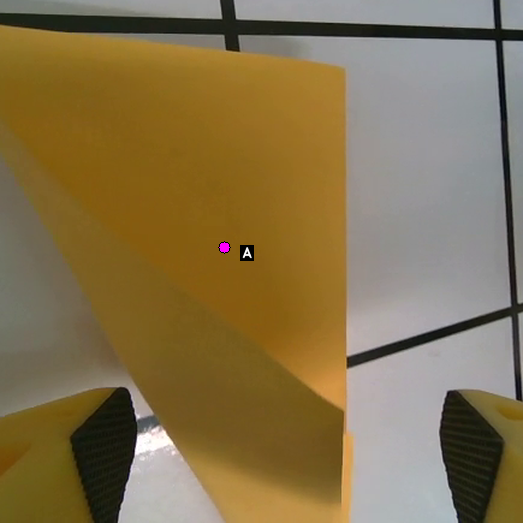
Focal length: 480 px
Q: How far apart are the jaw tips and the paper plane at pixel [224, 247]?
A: 4.6 cm
